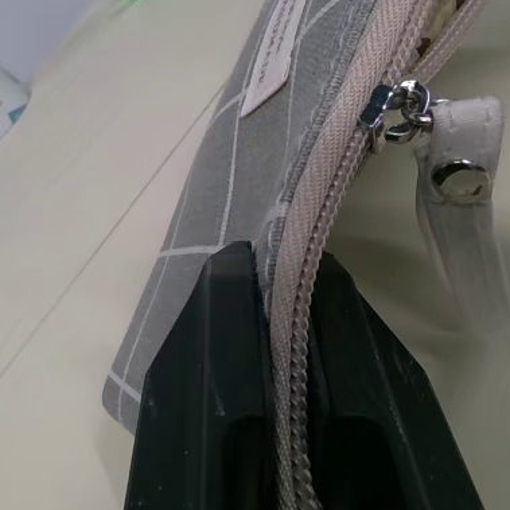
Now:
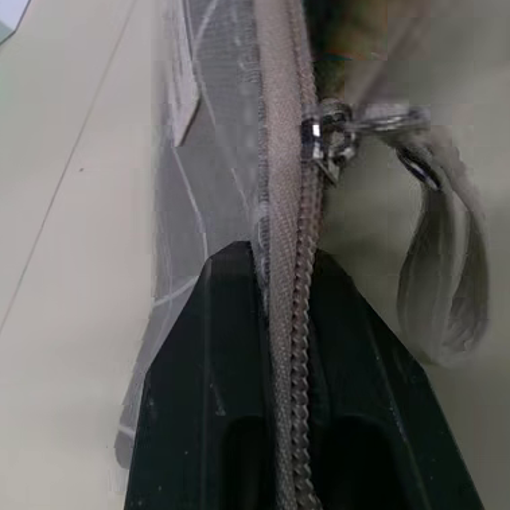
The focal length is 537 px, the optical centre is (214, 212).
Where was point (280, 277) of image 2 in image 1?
moved
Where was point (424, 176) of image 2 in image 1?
on the gripper
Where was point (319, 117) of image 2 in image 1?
moved
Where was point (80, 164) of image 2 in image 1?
hidden
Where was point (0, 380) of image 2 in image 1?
[127, 243]
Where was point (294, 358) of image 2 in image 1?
on the gripper
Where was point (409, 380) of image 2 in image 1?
on the gripper
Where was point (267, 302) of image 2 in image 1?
on the gripper
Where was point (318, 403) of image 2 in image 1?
on the gripper
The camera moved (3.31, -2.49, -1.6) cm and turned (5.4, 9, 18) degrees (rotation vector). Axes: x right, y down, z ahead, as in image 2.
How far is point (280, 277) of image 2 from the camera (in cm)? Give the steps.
In image 1: it moved, so can't triangulate
Depth ≈ 6.8 cm
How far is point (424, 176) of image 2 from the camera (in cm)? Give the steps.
In image 1: it moves with the camera, so can't triangulate
Depth ≈ 10.1 cm
